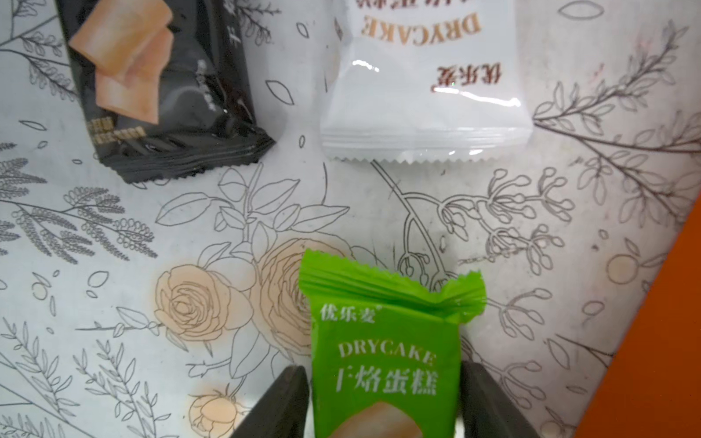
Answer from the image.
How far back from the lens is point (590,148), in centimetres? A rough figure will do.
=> Roughly 8 centimetres.
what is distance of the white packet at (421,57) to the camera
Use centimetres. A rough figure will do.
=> About 7 centimetres from the camera.
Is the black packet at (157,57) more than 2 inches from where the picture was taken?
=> Yes
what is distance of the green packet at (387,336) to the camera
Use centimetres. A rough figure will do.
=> Somewhere near 8 centimetres.
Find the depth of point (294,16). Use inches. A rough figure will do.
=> Approximately 3 inches.
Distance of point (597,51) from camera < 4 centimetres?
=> No
